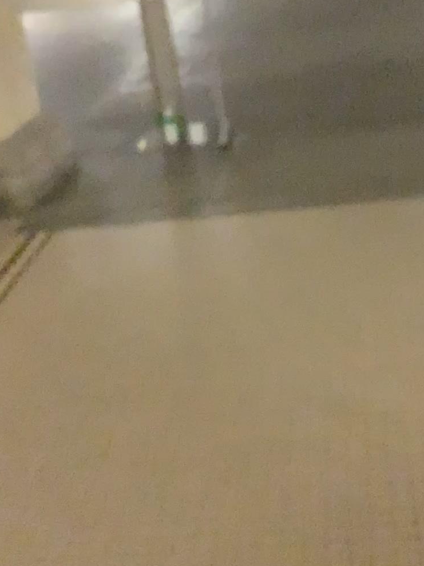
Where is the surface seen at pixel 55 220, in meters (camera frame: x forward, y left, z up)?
(3.81, 0.64, 0.26)

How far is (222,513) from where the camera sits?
193 centimetres

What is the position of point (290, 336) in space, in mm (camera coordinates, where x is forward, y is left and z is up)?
(2565, -220, -148)

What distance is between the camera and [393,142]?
412cm

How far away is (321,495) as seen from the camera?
1.93 meters

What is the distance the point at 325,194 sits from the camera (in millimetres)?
3582

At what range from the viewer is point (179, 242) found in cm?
332

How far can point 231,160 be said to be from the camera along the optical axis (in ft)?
13.8

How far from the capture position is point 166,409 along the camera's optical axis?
2.32 metres

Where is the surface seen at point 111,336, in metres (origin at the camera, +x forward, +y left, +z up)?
(2.73, 0.29, -0.15)

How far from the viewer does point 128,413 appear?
91.9 inches

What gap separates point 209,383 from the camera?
2.41 m
